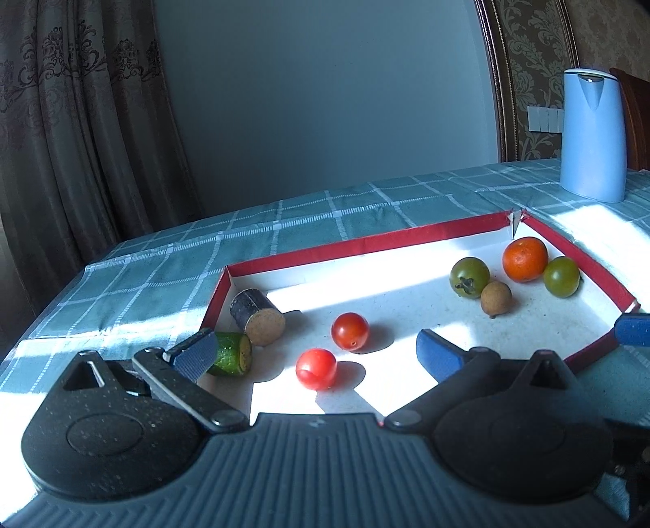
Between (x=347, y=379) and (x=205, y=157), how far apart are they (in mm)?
1221

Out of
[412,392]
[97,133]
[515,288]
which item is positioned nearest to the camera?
[412,392]

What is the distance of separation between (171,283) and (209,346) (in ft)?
0.893

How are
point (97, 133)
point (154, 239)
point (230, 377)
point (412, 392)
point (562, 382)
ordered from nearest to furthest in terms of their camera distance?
point (562, 382), point (412, 392), point (230, 377), point (154, 239), point (97, 133)

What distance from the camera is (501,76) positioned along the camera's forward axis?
0.731m

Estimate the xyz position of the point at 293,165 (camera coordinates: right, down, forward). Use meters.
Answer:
(-0.090, -0.360, 1.145)

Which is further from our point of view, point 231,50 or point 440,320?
point 231,50

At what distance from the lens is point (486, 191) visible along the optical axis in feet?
1.464

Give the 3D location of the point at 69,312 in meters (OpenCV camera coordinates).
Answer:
(-0.369, 0.082, 0.334)

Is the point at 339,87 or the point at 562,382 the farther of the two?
the point at 339,87

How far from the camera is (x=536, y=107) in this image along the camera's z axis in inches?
29.58

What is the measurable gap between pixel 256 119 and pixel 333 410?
3.720ft

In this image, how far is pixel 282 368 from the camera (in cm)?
20.3

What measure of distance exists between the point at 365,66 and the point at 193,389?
3.697 ft

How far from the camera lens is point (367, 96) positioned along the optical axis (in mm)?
971

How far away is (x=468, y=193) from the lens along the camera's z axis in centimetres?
45.0

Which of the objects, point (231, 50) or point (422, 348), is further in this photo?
point (231, 50)

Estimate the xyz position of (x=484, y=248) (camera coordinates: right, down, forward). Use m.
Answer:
(0.179, -0.010, 0.290)

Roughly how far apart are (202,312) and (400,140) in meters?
0.978

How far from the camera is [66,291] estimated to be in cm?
41.1

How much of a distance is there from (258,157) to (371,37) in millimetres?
644

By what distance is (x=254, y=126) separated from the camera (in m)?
1.091

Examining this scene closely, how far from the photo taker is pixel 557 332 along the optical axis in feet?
0.555
